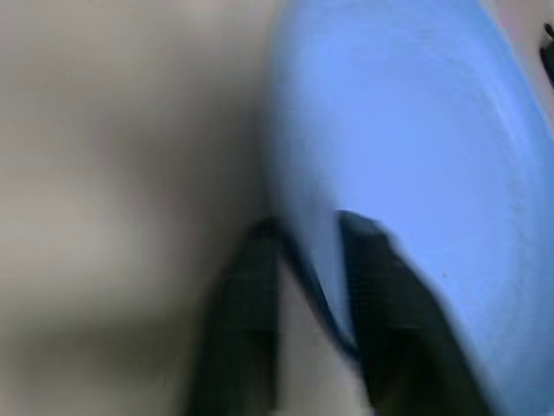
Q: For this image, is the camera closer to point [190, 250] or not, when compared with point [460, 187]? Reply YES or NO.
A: YES
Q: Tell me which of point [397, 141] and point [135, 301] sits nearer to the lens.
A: Point [135, 301] is the nearer one.
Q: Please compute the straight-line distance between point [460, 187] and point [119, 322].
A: I get 16.8cm.
